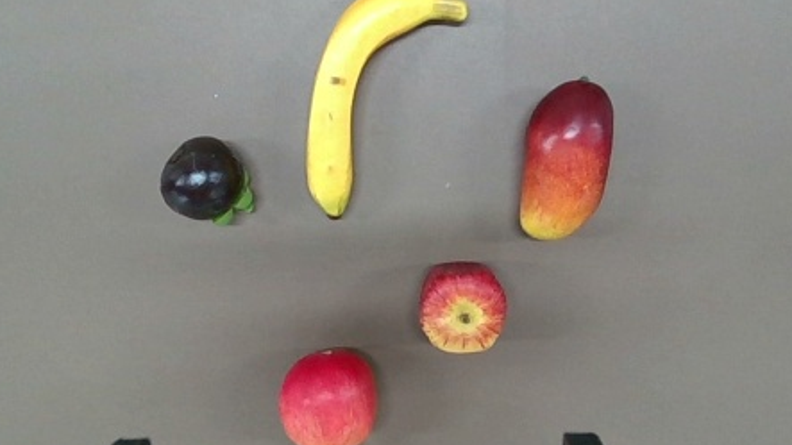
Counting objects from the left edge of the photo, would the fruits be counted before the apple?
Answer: yes
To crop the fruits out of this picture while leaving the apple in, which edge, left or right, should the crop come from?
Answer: left
